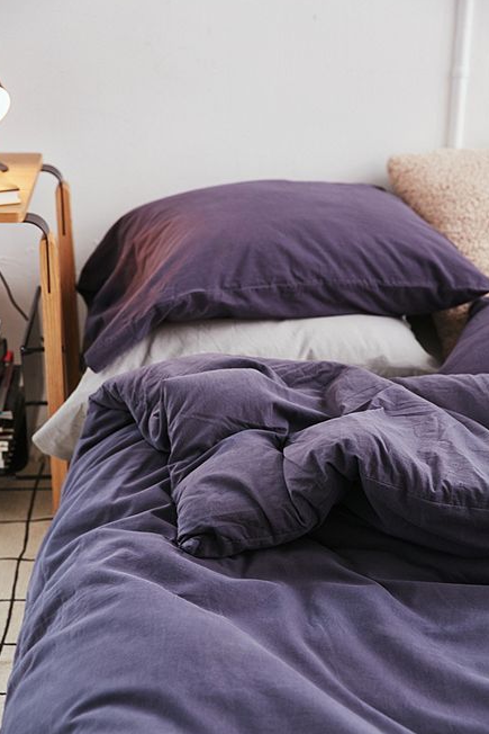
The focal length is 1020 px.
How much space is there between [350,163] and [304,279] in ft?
2.00

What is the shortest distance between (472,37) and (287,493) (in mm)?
1397

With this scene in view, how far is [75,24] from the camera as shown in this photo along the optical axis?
2122 millimetres

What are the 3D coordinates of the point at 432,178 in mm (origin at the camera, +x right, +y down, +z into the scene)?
(387, -388, 2097)

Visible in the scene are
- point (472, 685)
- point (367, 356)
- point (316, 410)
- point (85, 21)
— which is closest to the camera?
point (472, 685)

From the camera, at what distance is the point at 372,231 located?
5.99 feet

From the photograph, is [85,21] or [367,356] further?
[85,21]

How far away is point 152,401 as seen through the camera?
1444 mm

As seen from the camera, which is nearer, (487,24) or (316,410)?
(316,410)

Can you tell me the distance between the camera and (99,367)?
5.72 feet

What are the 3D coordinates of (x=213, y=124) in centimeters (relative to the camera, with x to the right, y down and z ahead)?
(-7, -53, 222)

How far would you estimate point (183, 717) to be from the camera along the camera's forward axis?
2.97 feet

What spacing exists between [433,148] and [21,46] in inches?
36.4

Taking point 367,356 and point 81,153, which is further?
point 81,153

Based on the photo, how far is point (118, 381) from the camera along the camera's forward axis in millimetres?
1539

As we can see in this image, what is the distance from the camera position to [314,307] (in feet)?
5.85

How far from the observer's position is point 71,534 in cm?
132

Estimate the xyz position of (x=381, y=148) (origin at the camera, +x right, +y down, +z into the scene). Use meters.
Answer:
(0.31, -0.49, 2.28)

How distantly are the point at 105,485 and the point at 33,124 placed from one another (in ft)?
3.53

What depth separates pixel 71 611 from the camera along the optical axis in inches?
43.9

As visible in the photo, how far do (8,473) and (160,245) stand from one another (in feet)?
1.89

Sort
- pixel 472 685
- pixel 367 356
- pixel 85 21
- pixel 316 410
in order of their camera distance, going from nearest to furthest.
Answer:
pixel 472 685, pixel 316 410, pixel 367 356, pixel 85 21

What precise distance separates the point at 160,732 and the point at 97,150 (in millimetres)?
1560
